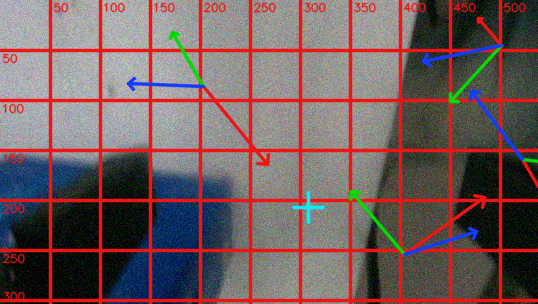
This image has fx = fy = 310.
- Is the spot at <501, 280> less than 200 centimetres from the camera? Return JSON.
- {"value": true}
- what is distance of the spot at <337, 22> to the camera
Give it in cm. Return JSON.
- {"value_cm": 23.6}
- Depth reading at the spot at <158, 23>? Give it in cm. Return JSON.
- {"value_cm": 25.5}
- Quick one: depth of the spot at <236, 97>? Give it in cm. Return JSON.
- {"value_cm": 27.1}
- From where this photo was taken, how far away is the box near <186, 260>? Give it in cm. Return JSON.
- {"value_cm": 21.2}
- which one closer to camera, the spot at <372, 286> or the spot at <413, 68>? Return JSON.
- {"value": "spot at <372, 286>"}
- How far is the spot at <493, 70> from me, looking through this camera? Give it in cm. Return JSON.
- {"value_cm": 33.2}
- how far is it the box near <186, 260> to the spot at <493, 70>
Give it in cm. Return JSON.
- {"value_cm": 36.7}
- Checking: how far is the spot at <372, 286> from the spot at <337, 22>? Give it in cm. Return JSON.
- {"value_cm": 23.9}
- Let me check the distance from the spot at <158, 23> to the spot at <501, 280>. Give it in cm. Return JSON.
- {"value_cm": 141.0}
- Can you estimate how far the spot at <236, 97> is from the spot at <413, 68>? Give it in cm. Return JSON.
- {"value_cm": 22.8}
